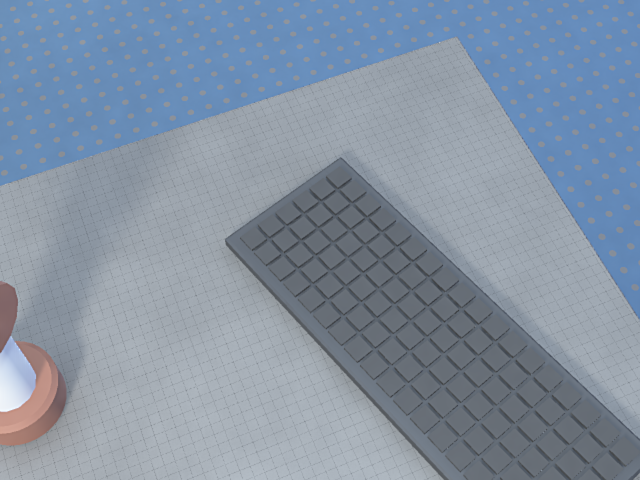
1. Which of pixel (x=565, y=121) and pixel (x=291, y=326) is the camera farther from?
pixel (x=565, y=121)
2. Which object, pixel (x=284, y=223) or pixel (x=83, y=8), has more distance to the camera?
pixel (x=83, y=8)
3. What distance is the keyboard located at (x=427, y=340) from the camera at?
0.756 m
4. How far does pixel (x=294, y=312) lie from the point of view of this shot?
0.775 m
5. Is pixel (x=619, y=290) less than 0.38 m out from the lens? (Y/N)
N
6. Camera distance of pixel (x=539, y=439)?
0.717 m
